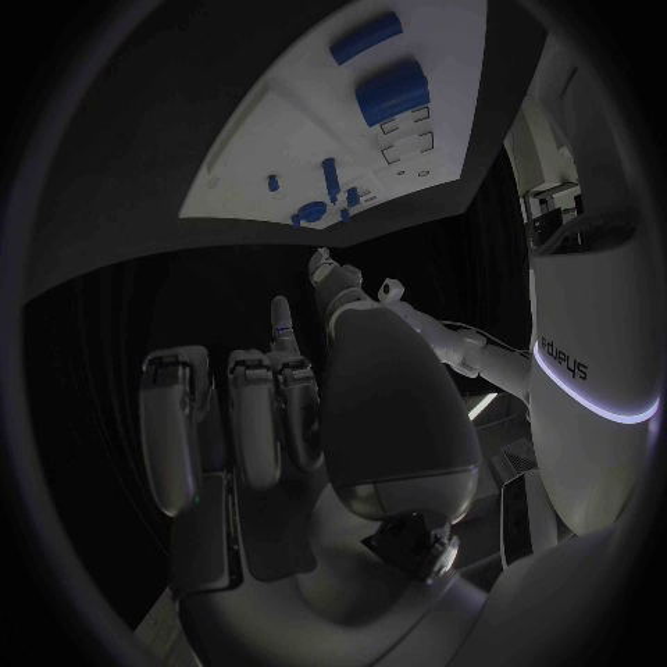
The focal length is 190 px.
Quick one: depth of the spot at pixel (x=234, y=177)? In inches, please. 6.6 in
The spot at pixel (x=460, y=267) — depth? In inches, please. 41.3 in
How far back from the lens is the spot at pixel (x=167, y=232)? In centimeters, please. 23.4 cm
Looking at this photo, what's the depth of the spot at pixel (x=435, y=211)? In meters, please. 0.523 m
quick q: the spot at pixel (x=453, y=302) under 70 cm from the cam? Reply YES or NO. NO
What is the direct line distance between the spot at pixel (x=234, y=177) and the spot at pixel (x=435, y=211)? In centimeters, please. 61.8 cm
